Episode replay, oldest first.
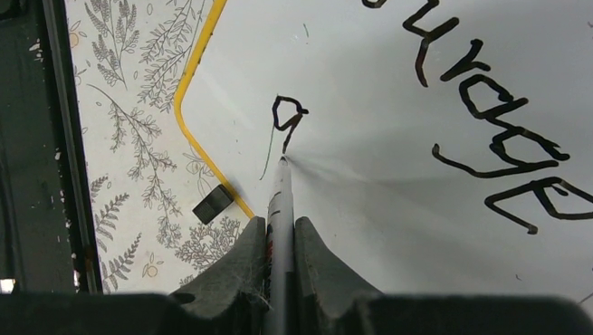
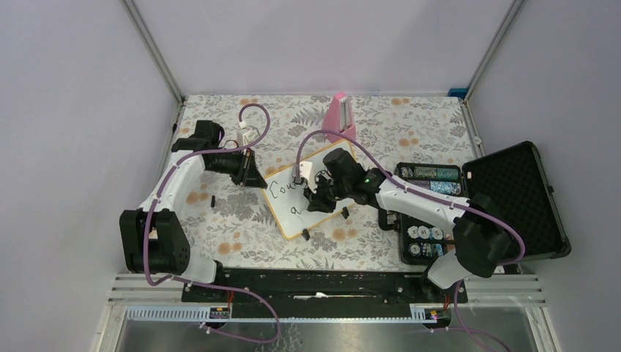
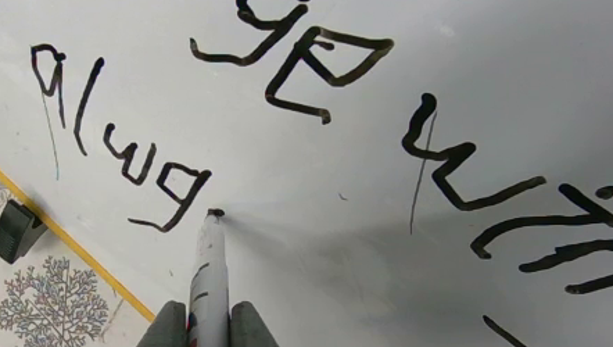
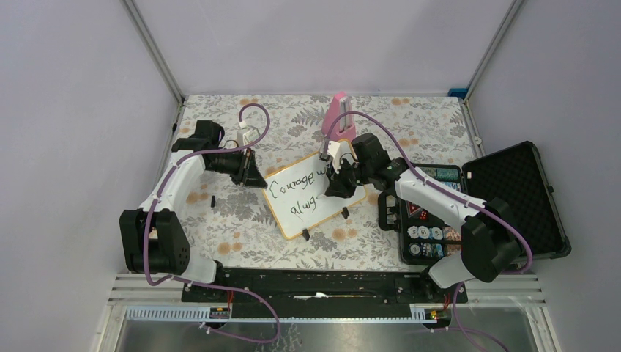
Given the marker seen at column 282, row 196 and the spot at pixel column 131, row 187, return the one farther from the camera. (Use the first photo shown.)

Comparing how far the marker seen at column 282, row 196 and the spot at pixel column 131, row 187 are from the camera, the farther is the spot at pixel column 131, row 187.

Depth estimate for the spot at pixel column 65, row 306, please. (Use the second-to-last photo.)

The photo places the spot at pixel column 65, row 306 at a depth of 27.0 centimetres.

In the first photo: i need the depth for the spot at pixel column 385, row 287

The spot at pixel column 385, row 287 has a depth from the camera of 19.5 centimetres.

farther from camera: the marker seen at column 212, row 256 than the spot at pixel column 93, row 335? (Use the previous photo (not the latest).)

No

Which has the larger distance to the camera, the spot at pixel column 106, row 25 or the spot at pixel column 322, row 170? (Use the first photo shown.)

Given the spot at pixel column 106, row 25 and the spot at pixel column 322, row 170, the farther one from the lens is the spot at pixel column 106, row 25.

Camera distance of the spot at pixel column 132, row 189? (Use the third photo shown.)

The spot at pixel column 132, row 189 is at a depth of 20.8 centimetres.

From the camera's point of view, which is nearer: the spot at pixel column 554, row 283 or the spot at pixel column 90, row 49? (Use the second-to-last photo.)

Of the spot at pixel column 554, row 283 and the spot at pixel column 90, row 49, the shallower in depth is the spot at pixel column 554, row 283.

